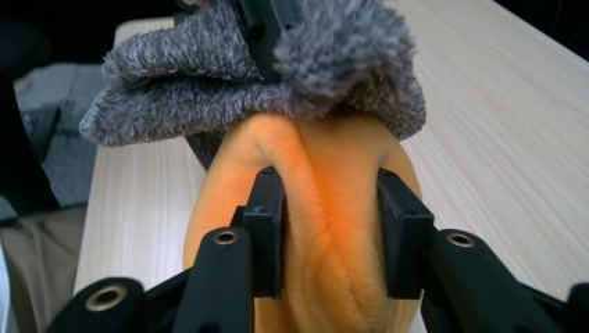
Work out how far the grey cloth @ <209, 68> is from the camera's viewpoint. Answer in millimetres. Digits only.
104
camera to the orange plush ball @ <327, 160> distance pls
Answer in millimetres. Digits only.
86
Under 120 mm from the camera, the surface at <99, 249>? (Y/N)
N.
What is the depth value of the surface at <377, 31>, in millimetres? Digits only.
84
